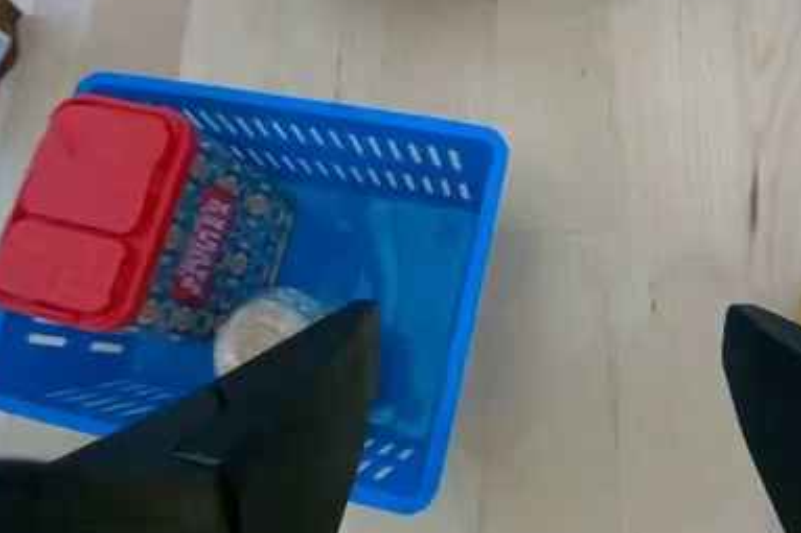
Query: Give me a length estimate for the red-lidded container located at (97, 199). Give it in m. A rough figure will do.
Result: 0.06 meters
